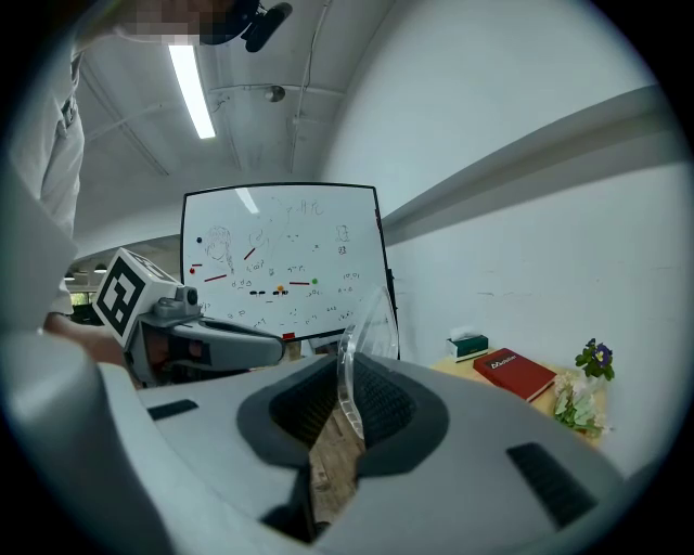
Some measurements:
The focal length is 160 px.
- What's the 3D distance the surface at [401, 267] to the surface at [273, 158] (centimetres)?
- 279.4 centimeters
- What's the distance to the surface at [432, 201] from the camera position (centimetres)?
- Looks like 75.0 centimeters.
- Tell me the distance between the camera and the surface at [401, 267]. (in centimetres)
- 111.9 centimeters.
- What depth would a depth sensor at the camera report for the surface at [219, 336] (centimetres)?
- Close to 10.6 centimeters.
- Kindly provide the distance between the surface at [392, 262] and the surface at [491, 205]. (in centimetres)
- Best guess: 78.2 centimeters.
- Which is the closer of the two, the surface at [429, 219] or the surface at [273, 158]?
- The surface at [429, 219] is nearer the lens.
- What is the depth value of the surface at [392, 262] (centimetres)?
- It's about 122.1 centimeters away.
